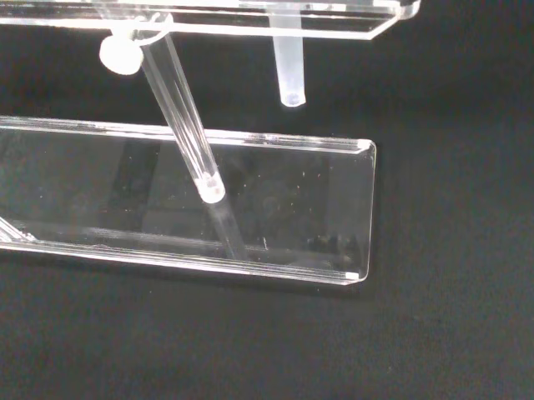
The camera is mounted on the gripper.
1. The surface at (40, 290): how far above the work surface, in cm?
About 0.0 cm.
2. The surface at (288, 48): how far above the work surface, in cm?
About 13.9 cm.
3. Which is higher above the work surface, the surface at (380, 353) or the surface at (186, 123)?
The surface at (186, 123).
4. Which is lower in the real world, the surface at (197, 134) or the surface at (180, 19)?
The surface at (197, 134).
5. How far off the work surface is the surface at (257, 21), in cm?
About 17.7 cm.
